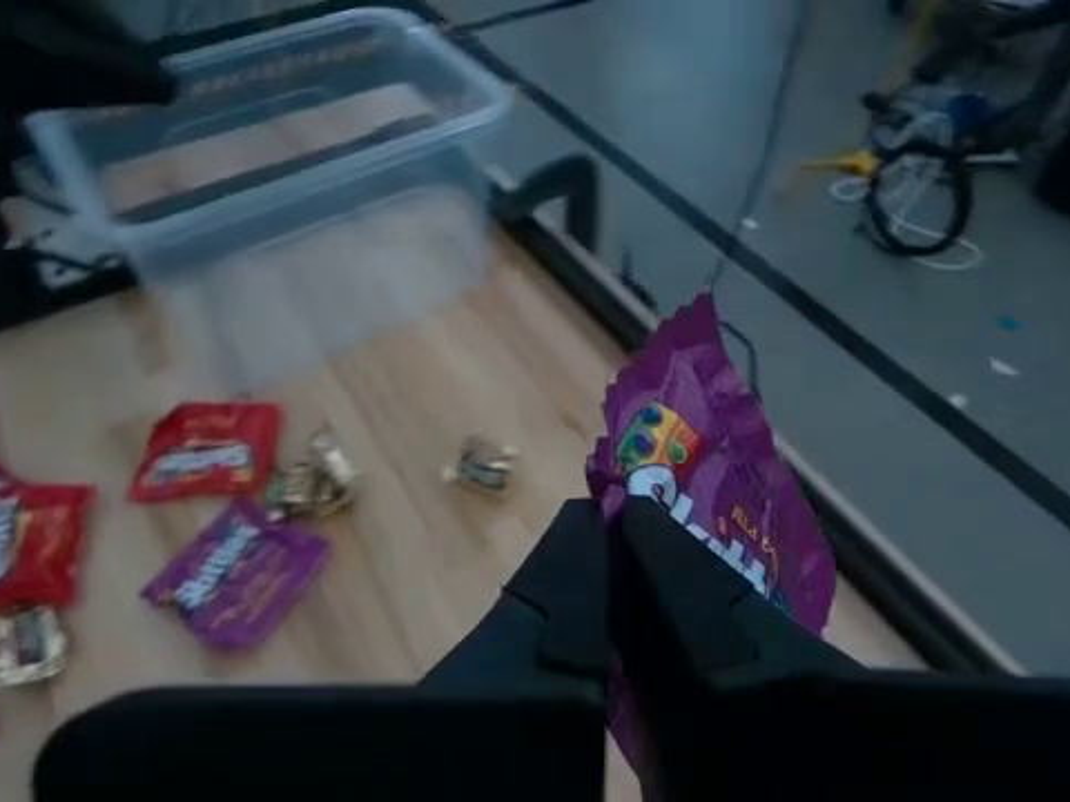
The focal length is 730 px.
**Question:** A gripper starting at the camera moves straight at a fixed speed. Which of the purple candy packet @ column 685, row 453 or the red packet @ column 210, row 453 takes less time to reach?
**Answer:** The purple candy packet

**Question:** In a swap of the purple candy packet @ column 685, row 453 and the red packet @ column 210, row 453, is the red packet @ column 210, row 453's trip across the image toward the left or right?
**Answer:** Right

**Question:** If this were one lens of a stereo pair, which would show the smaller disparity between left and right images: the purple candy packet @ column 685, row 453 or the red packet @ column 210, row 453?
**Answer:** The red packet

